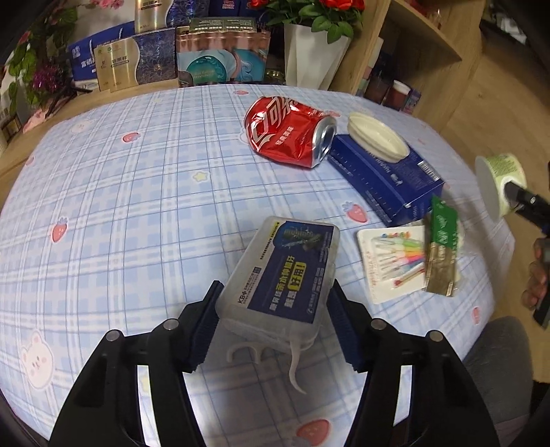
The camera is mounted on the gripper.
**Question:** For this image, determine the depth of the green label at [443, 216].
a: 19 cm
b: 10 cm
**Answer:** a

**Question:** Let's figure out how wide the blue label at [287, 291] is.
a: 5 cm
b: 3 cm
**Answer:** b

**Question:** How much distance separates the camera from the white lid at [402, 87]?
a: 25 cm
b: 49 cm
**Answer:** b

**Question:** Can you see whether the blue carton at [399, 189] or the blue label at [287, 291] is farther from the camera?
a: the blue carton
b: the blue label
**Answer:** a

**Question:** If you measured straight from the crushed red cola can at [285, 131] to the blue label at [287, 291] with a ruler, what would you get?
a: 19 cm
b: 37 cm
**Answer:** a

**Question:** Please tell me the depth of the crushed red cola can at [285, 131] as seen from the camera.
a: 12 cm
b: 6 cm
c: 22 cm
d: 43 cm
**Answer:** c

